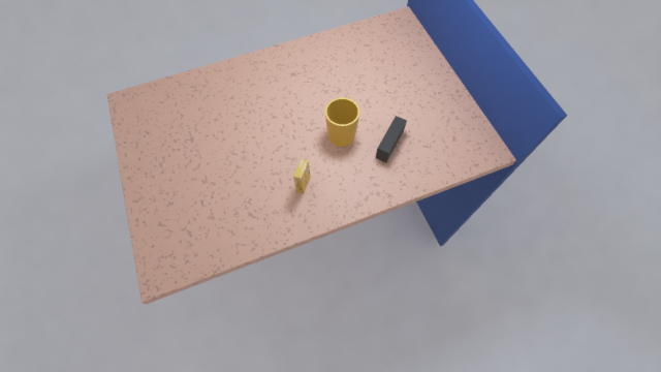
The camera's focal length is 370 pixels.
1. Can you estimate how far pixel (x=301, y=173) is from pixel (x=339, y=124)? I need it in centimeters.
17.8
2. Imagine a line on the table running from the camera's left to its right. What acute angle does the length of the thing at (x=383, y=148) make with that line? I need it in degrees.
62
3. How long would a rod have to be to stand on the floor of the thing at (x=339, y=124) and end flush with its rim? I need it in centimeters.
11.6
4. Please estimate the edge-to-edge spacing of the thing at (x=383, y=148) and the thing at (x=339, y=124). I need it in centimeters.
8.3
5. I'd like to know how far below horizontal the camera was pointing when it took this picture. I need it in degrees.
65
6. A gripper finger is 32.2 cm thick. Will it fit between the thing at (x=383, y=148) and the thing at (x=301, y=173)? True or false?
False
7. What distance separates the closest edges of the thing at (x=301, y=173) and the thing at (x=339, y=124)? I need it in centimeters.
12.9
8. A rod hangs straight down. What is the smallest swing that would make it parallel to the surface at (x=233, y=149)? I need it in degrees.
90
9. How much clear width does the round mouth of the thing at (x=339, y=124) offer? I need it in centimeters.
9.0
